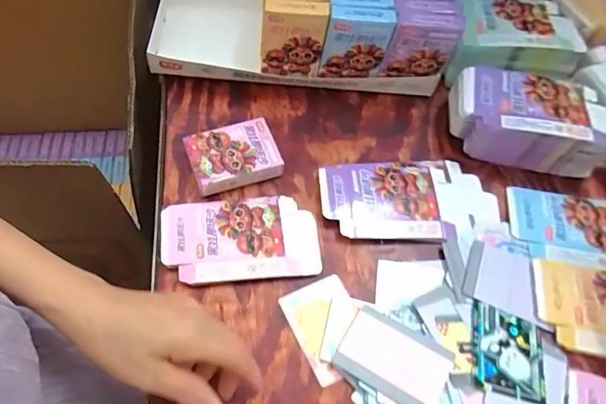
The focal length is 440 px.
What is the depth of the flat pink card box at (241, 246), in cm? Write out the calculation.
Edges: (160, 246), (318, 233)
True span ≈ 15.8 cm
Span in pixels = √((318 - 160)² + (246 - 233)²) = 159 px
Distance from the camera = focal length · true span / span in pixels = 440 · 15.8 / 159 = 43.7 cm
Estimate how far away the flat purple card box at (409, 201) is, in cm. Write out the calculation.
Edges: (321, 207), (497, 200)
True span ≈ 18.3 cm
Span in pixels = √((497 - 321)² + (207 - 200)²) = 176 px
Distance from the camera = focal length · true span / span in pixels = 440 · 18.3 / 176 = 45.8 cm
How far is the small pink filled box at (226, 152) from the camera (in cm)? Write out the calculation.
Edges: (191, 168), (276, 145)
True span ≈ 9.5 cm
Span in pixels = √((276 - 191)² + (168 - 145)²) = 88 px
Distance from the camera = focal length · true span / span in pixels = 440 · 9.5 / 88 = 47.5 cm
